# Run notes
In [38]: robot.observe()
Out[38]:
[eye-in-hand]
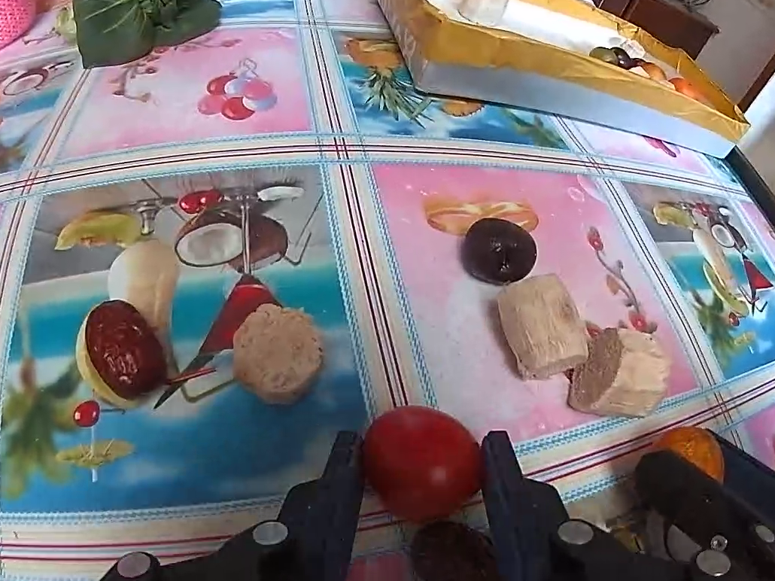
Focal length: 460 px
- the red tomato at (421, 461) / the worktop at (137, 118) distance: 0.201 m
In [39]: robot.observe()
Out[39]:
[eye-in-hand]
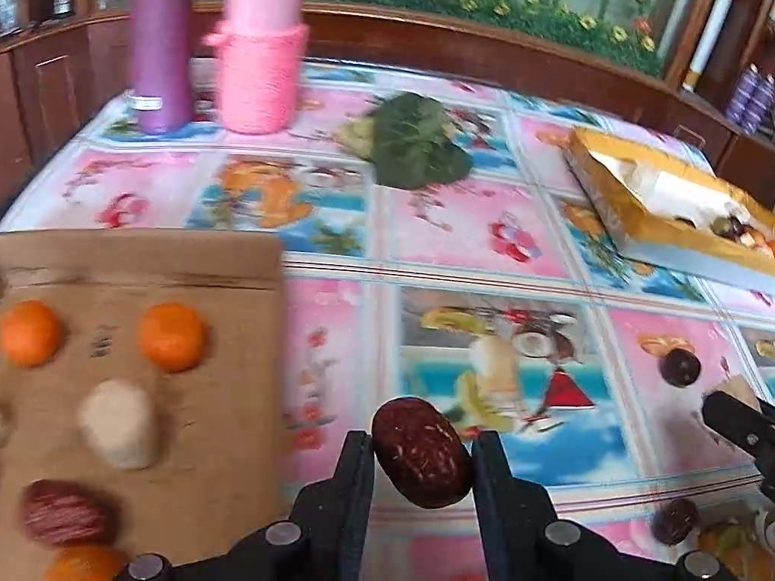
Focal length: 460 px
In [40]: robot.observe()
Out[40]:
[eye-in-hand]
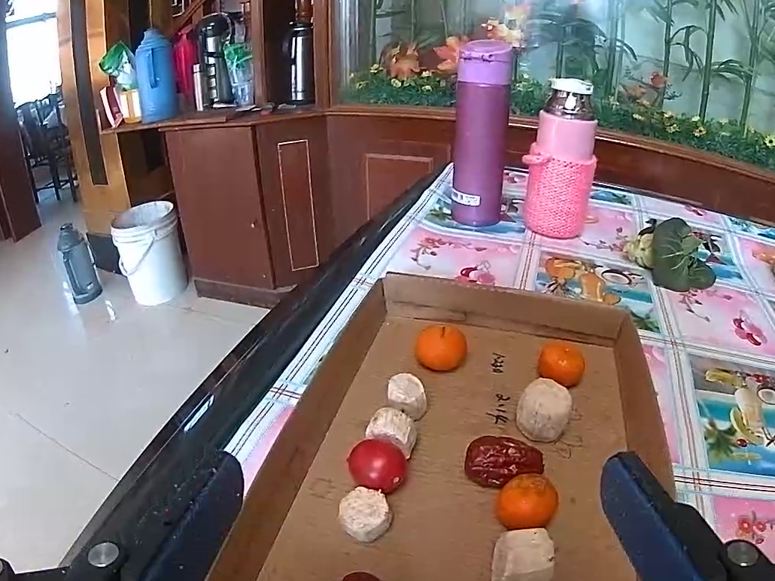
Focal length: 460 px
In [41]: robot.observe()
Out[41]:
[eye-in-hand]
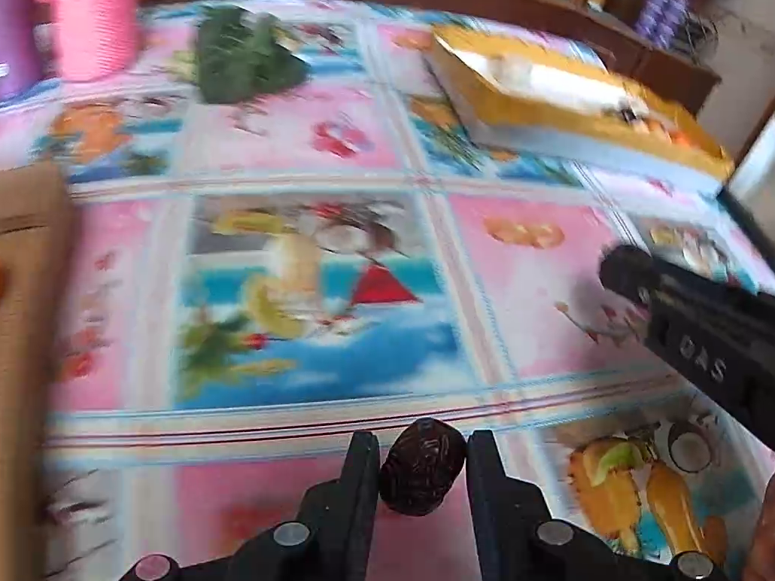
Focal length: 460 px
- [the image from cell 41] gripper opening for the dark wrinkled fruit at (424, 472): 0.020 m
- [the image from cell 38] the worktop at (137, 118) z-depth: 0.175 m
